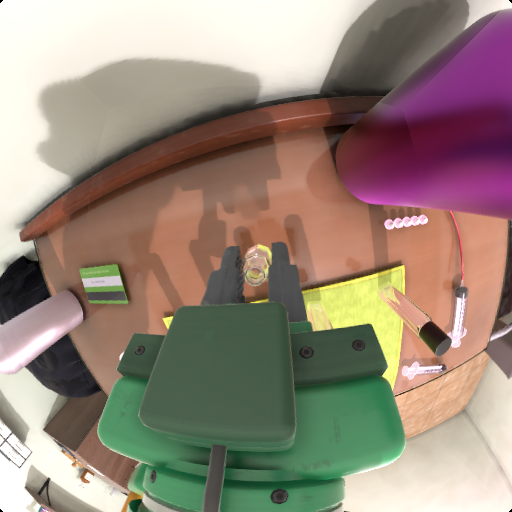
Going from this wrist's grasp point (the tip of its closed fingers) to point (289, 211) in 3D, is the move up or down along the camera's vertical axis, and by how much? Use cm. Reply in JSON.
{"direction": "up", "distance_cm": 4.7}

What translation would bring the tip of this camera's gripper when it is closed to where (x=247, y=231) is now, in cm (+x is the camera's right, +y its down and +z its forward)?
(-1.0, -2.8, 5.9)

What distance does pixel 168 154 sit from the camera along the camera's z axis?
6.66 inches

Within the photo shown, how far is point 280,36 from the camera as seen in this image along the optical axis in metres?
0.076

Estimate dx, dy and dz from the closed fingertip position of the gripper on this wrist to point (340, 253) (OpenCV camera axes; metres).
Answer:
(0.087, -0.006, 0.057)

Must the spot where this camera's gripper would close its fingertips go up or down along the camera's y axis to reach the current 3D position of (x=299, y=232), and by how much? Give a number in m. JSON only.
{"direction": "up", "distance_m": 0.027}

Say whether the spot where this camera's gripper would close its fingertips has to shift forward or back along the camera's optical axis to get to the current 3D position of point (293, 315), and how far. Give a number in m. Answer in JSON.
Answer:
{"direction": "back", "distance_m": 0.068}

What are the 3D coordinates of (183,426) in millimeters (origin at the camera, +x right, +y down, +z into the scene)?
(-13, 31, 29)

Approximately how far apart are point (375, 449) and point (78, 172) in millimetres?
303

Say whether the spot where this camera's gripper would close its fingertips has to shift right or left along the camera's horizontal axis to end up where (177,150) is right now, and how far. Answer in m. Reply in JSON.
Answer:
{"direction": "left", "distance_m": 0.070}

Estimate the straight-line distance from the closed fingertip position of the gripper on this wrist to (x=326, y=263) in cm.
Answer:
9.4

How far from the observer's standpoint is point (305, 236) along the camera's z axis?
8.41 inches

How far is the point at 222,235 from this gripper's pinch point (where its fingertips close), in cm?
7.5

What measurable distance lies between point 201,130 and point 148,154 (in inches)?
2.16

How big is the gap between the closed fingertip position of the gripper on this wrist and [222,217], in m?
0.079

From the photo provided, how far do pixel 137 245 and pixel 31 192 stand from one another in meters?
0.157

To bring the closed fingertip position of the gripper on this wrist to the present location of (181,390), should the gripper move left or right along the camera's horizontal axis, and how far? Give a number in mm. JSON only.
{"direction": "left", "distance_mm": 16}

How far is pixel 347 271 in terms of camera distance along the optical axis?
21.9cm

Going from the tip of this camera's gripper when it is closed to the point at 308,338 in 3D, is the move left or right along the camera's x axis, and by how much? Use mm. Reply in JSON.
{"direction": "right", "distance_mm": 17}

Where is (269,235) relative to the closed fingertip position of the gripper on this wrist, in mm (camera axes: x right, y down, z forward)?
(12, -24, 58)
